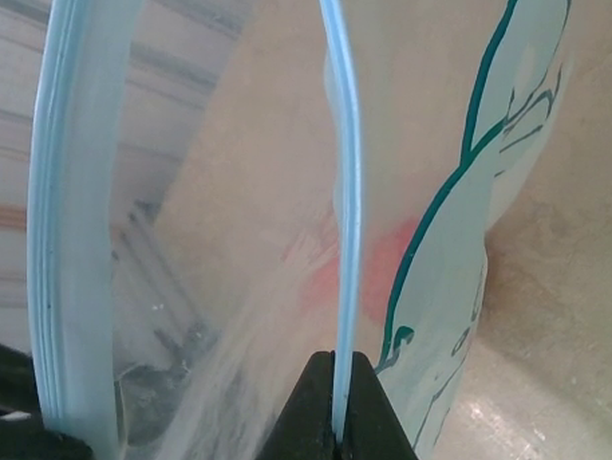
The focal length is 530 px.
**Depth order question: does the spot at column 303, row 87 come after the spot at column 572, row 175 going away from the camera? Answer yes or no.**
yes

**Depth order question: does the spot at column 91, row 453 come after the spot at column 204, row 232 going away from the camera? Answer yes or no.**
no

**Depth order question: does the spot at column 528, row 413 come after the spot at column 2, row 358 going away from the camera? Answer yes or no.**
yes

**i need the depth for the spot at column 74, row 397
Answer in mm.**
It's roughly 96 millimeters from the lens.

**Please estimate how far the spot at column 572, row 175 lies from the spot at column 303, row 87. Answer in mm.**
Around 278 millimeters.

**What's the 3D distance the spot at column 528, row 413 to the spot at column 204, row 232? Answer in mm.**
Estimated: 374 millimeters.

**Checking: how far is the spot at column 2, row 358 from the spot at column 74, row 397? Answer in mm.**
Somewhere around 20 millimeters.

